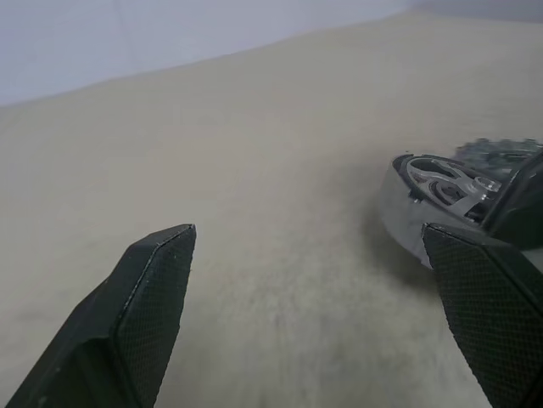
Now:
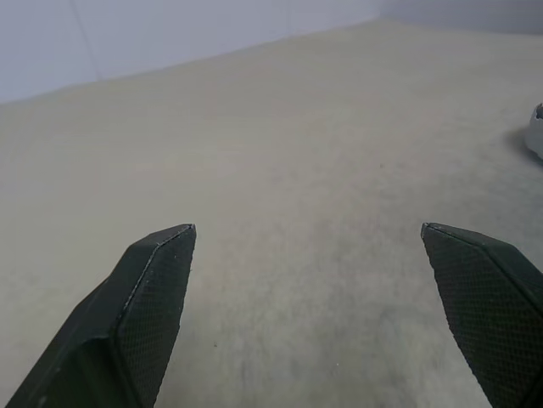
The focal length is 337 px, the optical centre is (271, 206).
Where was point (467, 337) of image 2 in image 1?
on the gripper
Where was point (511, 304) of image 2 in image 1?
on the gripper
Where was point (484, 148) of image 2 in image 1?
[512, 137]
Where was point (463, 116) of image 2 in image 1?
[491, 107]
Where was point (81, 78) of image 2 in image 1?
[118, 75]
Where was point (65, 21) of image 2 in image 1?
[104, 21]
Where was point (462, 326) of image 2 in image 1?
on the gripper
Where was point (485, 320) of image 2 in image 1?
on the gripper
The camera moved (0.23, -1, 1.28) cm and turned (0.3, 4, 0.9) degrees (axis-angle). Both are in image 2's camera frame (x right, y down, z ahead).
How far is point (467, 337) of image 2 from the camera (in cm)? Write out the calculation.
Match in image 1: it moves with the camera, so can't triangulate
Depth: about 8.0 cm
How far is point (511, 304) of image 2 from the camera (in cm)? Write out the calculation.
Match in image 1: it moves with the camera, so can't triangulate
Depth: about 6.6 cm
